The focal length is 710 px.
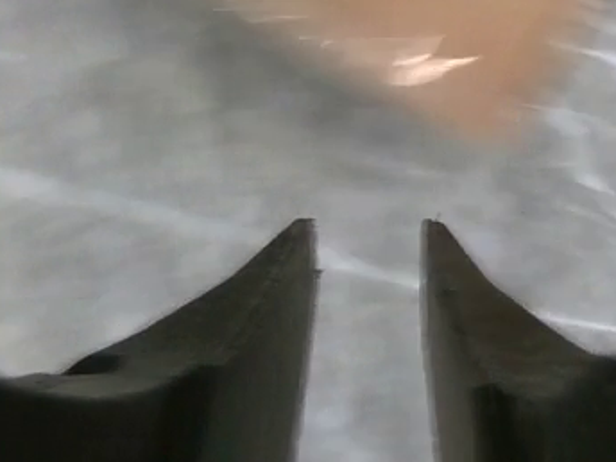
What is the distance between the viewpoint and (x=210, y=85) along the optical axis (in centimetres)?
24.6

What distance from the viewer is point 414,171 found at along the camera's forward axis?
0.860 ft

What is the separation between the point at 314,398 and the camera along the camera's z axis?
283mm

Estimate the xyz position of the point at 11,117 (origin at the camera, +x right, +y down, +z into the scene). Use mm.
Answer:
(-98, -38, 242)

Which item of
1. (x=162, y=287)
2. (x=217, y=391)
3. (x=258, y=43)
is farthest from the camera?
(x=162, y=287)

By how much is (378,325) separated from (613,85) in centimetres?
13.2

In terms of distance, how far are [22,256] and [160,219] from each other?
0.155 ft

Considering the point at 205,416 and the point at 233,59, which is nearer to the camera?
the point at 205,416

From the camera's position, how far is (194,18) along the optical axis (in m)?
0.239

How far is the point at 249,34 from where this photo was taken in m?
0.242

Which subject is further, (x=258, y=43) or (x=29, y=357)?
(x=29, y=357)

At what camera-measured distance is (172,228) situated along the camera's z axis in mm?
259

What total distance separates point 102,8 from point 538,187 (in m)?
0.172

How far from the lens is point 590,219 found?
0.276 meters

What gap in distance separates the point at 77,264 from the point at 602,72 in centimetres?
20.7

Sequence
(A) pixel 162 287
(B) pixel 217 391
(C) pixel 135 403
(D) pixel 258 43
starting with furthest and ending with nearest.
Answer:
(A) pixel 162 287 → (D) pixel 258 43 → (B) pixel 217 391 → (C) pixel 135 403

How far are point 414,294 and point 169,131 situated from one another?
11.1 cm

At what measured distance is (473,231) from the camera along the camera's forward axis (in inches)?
10.69

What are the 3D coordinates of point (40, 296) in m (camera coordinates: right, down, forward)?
(-0.092, 0.022, 0.260)

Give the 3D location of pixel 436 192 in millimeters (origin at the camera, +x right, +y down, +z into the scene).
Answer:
(49, -15, 266)

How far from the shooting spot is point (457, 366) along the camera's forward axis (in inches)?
2.99

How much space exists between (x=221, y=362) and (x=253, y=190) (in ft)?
0.594

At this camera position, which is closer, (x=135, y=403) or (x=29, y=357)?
(x=135, y=403)
